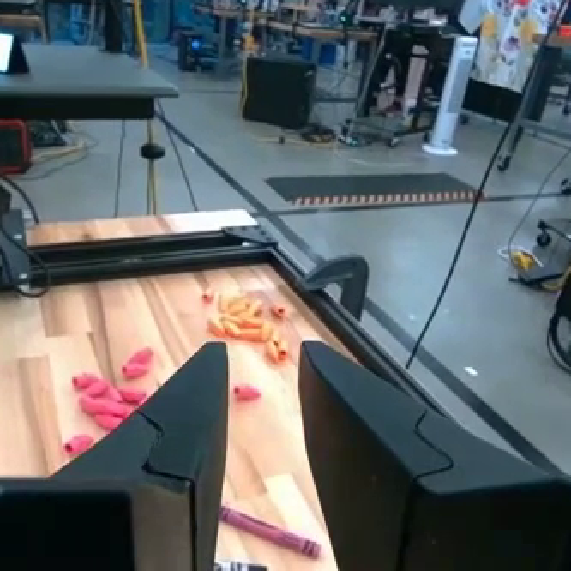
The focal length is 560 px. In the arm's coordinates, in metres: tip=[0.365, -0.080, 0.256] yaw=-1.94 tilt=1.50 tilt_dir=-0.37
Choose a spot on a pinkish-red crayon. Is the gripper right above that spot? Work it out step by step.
Pinkish-red crayon: pixel (237, 518)
Where the gripper would land: below the image
Offset right in the image ≈ 0.024 m
Offset up in the image ≈ 0.184 m
Image right, in the arm's axes = (cos(yaw), sin(yaw)) = (cos(-1.94), sin(-1.94)) = (-0.361, -0.933)
Image up, in the arm's axes = (-sin(yaw), cos(yaw)) = (0.933, -0.361)
Move = offset right · image right + offset up · image up = 0.024 · (-0.361, -0.933) + 0.184 · (0.933, -0.361) = (0.163, -0.089) m
New position = tip + move = (0.365, -0.080) + (0.163, -0.089) = (0.528, -0.169) m
Length of the move = √(0.163² + (-0.089)²) = 0.186 m
Lined up (within 0.02 m)? 0.186 ≥ 0.02, so no
